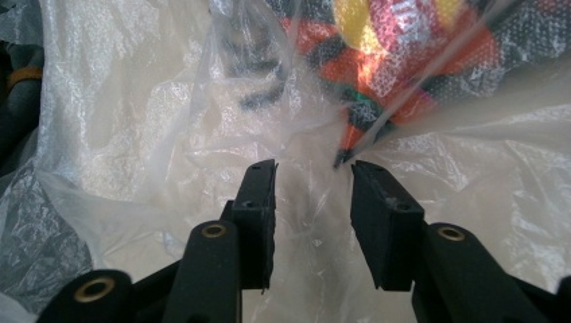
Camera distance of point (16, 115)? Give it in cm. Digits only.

22.8

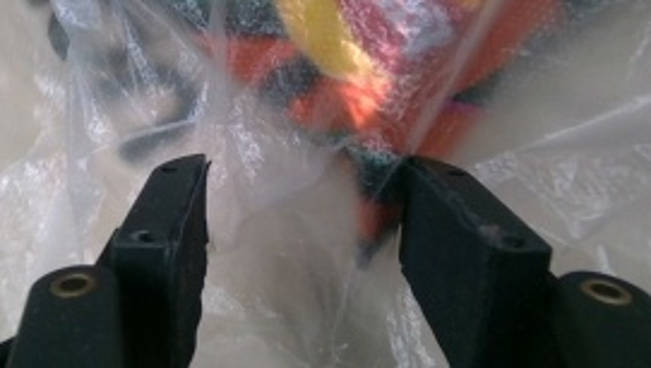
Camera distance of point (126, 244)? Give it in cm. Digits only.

6.8

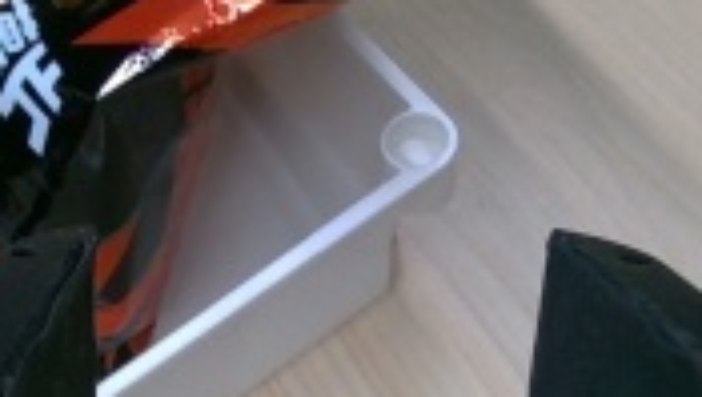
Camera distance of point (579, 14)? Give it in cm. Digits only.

33.5

